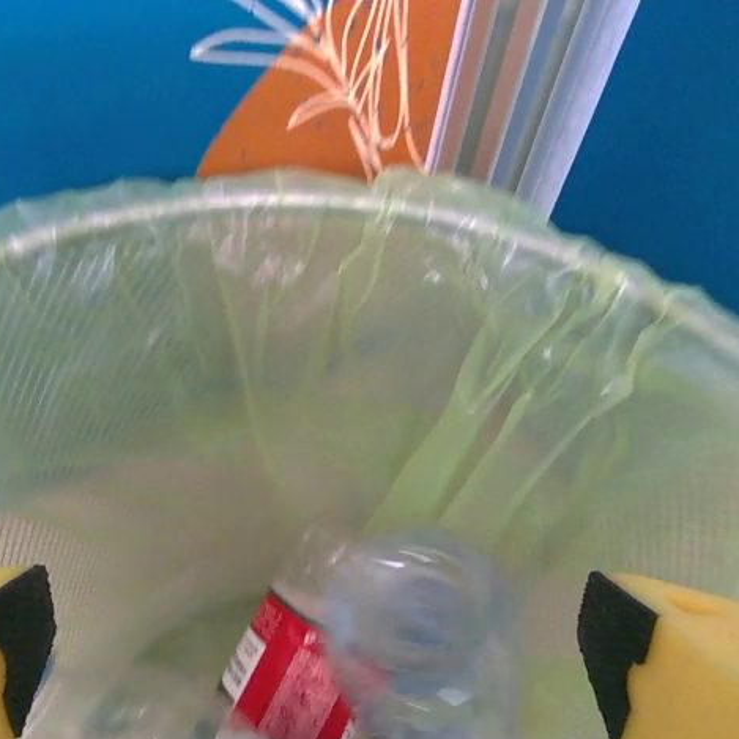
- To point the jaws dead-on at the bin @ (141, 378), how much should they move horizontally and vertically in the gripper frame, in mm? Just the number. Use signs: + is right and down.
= -58, 22
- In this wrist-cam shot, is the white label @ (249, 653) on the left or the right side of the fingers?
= left
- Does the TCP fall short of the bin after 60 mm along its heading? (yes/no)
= yes
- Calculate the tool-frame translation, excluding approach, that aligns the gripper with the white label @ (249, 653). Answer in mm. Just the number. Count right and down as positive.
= -26, 141
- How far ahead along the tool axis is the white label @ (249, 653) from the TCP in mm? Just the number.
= 105
